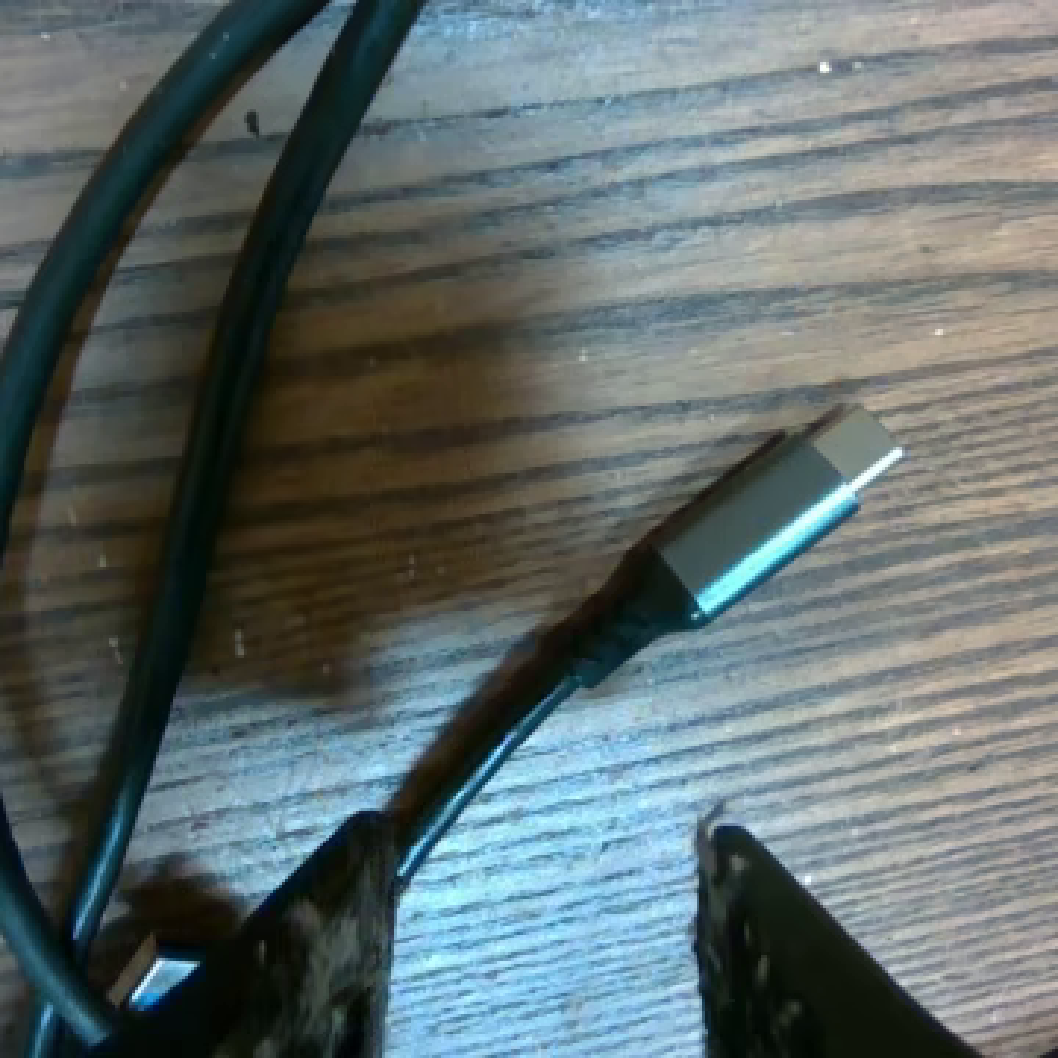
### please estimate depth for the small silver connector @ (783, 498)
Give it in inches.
About 4.1in

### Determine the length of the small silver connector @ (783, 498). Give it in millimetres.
About 29mm

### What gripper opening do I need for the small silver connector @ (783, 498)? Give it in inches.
About 0.4in

